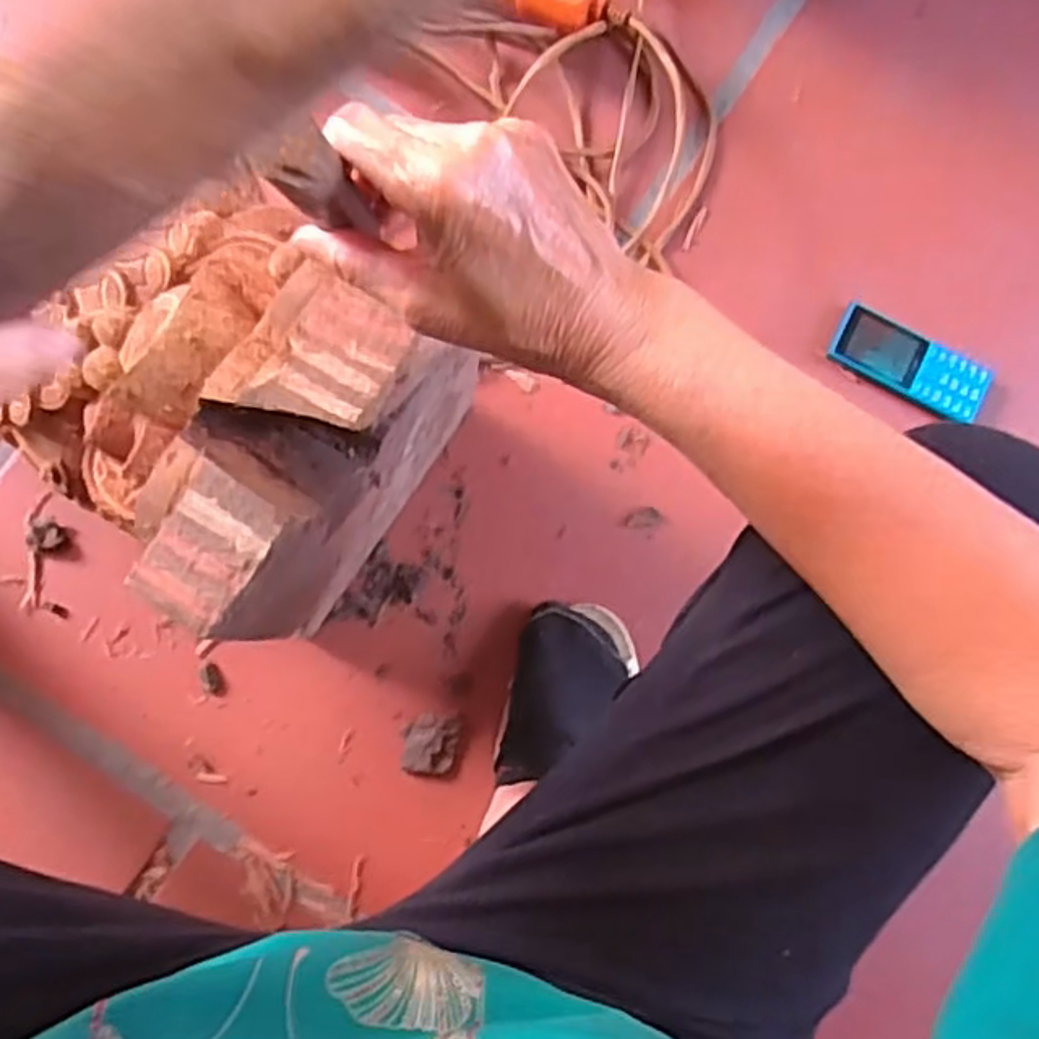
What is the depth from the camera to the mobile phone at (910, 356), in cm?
72.7
